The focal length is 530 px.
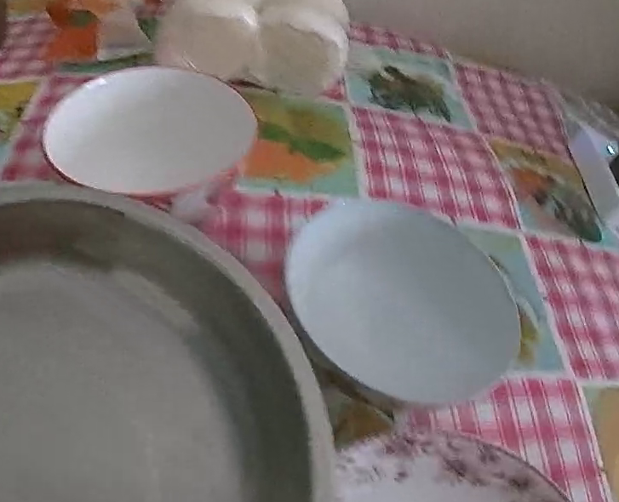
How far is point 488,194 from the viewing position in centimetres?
38.6

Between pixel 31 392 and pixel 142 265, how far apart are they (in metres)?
0.070

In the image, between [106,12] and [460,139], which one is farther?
[460,139]

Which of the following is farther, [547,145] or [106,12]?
[547,145]

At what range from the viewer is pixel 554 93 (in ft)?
1.874

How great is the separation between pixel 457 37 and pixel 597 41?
193 mm

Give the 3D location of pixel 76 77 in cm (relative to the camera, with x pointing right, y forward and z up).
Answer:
(-18.6, 37.3, 14.6)

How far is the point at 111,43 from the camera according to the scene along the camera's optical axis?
37.7cm

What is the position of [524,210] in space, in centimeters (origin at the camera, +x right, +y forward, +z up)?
(16.6, 38.8, 3.7)

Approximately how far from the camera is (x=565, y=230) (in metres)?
0.390

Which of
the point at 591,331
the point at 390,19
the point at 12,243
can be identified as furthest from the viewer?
the point at 390,19

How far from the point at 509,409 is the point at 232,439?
0.162 metres

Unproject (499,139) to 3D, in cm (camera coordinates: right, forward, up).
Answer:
(17.0, 45.5, 10.9)

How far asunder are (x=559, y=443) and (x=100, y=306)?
9.92 inches

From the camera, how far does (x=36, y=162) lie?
30.7cm

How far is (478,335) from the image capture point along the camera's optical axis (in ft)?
0.798

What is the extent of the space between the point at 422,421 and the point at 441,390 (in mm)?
44

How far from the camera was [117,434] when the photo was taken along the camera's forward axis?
7.19 inches

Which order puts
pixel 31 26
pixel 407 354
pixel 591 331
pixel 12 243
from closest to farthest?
pixel 12 243
pixel 407 354
pixel 591 331
pixel 31 26

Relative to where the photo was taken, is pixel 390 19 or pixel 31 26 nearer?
pixel 31 26

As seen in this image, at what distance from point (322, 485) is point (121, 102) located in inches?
9.42

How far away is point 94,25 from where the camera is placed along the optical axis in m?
0.365

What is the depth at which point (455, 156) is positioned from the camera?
407mm
